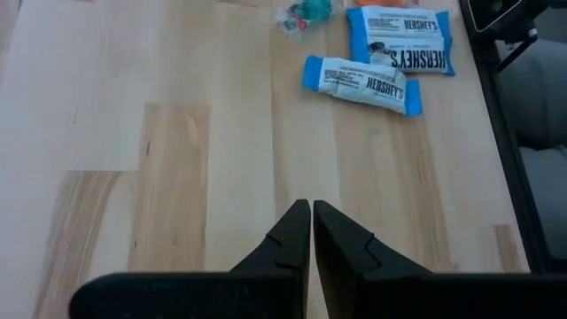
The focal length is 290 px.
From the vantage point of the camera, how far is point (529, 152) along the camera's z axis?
23.8 centimetres

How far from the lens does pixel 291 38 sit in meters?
0.23

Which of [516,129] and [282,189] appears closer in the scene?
[282,189]

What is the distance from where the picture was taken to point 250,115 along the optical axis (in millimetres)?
204

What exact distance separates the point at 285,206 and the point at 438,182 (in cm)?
11.8

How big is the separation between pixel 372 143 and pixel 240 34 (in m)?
0.13

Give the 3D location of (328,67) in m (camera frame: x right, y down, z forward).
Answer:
(0.031, -0.070, 0.213)

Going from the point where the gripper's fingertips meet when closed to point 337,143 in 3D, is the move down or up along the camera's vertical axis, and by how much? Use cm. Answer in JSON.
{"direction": "up", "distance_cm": 3.2}

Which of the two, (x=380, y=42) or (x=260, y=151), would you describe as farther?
(x=380, y=42)

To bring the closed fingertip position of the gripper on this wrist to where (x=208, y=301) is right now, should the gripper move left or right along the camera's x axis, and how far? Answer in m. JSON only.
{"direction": "left", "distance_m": 0.020}

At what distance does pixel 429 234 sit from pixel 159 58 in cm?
23.0

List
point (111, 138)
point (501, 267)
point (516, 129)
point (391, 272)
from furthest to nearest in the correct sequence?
point (516, 129) → point (501, 267) → point (111, 138) → point (391, 272)

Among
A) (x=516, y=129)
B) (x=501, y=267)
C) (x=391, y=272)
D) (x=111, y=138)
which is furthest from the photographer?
(x=516, y=129)

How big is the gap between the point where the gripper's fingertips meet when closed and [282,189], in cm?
8.5

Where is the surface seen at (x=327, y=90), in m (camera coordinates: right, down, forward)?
(0.030, -0.052, 0.210)

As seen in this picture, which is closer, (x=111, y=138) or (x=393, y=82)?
(x=111, y=138)

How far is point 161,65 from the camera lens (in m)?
0.20

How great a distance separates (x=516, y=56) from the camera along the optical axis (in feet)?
0.80

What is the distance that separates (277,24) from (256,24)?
0.02m

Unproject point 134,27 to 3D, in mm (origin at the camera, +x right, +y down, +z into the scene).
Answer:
(-111, -98, 208)

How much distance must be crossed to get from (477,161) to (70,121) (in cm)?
29.5

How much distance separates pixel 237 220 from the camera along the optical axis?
0.600 feet

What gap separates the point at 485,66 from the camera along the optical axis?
0.25 m

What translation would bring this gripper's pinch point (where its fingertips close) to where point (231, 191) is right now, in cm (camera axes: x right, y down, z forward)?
(-4.6, 0.0, 7.8)

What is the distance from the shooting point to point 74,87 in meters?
0.19

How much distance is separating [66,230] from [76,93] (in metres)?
0.09

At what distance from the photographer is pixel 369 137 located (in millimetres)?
216
